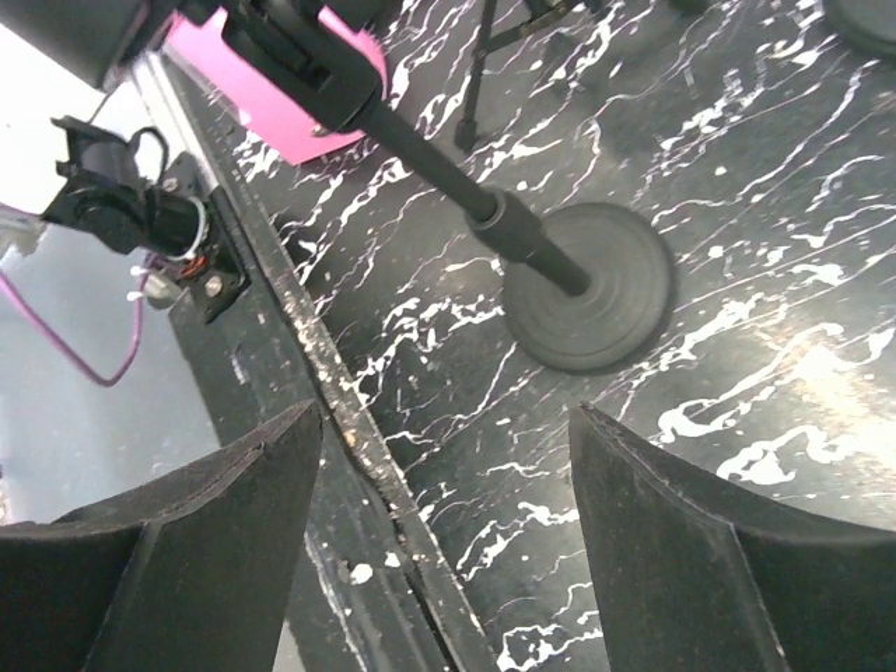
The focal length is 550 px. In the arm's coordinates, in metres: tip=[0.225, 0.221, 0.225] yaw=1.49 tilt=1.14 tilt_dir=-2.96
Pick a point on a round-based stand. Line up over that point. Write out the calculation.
Round-based stand: pixel (592, 332)
Where the gripper would land: (619, 437)
Offset right in the image ≈ -0.010 m
Offset up in the image ≈ 0.062 m
Image right, in the arm's axes = (cos(yaw), sin(yaw)) = (cos(1.49), sin(1.49)) = (0.081, 0.997)
Image up, in the arm's axes = (-sin(yaw), cos(yaw)) = (-0.997, 0.081)
Move = offset right × image right + offset up × image up = -0.010 × (0.081, 0.997) + 0.062 × (-0.997, 0.081) = (-0.063, -0.005) m
Target = tip + move = (0.225, 0.221) + (-0.063, -0.005) = (0.162, 0.216) m
Length of the move = √((-0.063)² + (-0.005)²) = 0.063 m
Lined up before moving (within 0.02 m)? 0.063 ≥ 0.02, so no
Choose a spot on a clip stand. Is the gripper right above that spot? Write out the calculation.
Clip stand: pixel (590, 286)
Where the gripper would land: (619, 437)
Offset right in the image ≈ -0.008 m
Offset up in the image ≈ 0.091 m
Image right, in the arm's axes = (cos(yaw), sin(yaw)) = (cos(1.49), sin(1.49)) = (0.081, 0.997)
Image up, in the arm's axes = (-sin(yaw), cos(yaw)) = (-0.997, 0.081)
Move = offset right × image right + offset up × image up = -0.008 × (0.081, 0.997) + 0.091 × (-0.997, 0.081) = (-0.091, -0.001) m
Target = tip + move = (0.225, 0.221) + (-0.091, -0.001) = (0.134, 0.220) m
Length of the move = √((-0.091)² + (-0.001)²) = 0.091 m
Lined up (within 0.02 m)? 0.091 ≥ 0.02, so no
